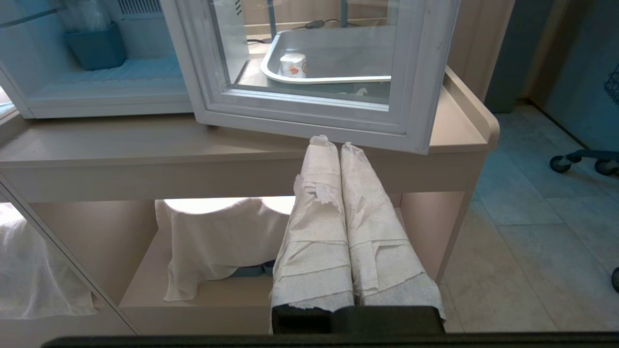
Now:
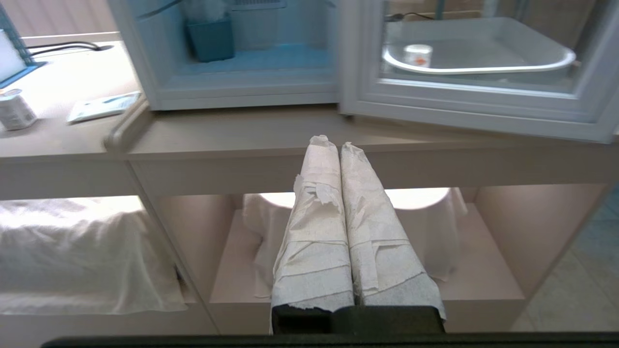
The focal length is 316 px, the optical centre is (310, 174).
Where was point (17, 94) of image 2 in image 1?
out of view
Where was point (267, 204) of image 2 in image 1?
[169, 209]
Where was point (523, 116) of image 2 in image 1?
[349, 127]
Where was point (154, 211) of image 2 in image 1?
[33, 218]
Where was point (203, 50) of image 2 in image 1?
[85, 59]
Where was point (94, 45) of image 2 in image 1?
hidden
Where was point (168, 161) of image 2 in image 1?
[26, 170]
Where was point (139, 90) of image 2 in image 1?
hidden
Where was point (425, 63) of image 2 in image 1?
[298, 72]
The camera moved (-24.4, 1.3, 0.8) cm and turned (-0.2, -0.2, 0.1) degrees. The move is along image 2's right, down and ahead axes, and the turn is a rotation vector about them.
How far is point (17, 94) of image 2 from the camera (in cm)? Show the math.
Match in image 1: out of view, so can't triangulate
Depth by eye ≈ 57.5 cm
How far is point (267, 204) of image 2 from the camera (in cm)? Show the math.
Match in image 1: (169, 209)
Lens distortion: small
Without the rotation = (169, 209) rotated by (0.2, 0.2, -0.1) degrees = (170, 208)
Disparity in x = 170 - 267 = -97 px
Pixels from centre = 170 - 310 = -140 px
Depth = (focal length × move right - pixels from centre × move ahead) / disparity = (316 × (-24.4) - (-140) × 0.8) / (-97) = (-7710.4 - (-112)) / (-97) = -7598.4 / (-97) = 78.3 cm
